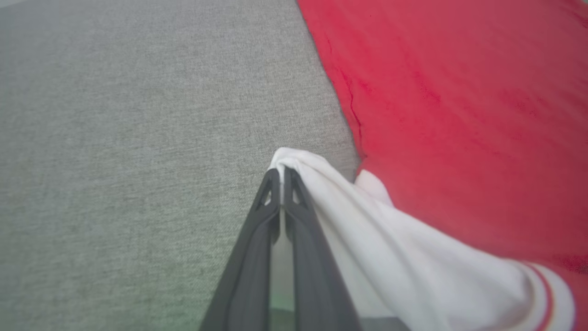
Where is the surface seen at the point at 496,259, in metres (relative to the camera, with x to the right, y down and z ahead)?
(0.090, 0.045, 0.094)

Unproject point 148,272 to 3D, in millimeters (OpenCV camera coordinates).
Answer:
(-65, 52, 99)

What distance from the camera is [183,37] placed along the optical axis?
0.177m

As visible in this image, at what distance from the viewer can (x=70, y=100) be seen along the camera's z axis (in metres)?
0.144

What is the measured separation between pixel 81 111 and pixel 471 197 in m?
0.235

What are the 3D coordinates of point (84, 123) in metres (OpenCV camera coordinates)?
(-0.130, -0.021, 0.135)

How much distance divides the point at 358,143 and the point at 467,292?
0.275 feet

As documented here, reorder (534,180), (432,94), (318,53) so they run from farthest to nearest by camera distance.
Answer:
(318,53)
(432,94)
(534,180)

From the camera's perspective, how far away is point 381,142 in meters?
0.127

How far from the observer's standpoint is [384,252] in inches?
3.72

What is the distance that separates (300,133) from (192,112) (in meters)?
0.068

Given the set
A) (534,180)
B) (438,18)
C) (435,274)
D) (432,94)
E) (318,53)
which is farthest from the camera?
(438,18)

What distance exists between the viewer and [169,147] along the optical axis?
126 mm

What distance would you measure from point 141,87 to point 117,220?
0.090 meters

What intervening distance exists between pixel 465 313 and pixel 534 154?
0.100 metres

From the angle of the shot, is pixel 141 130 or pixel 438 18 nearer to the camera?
pixel 141 130

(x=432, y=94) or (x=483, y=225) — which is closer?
(x=483, y=225)

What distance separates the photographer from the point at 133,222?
10.8 centimetres

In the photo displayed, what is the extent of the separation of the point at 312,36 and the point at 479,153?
14.1 cm

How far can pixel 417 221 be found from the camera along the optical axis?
0.100 metres

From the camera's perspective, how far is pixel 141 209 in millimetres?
110

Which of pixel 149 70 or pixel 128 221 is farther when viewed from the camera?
pixel 149 70

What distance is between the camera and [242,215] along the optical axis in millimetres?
110
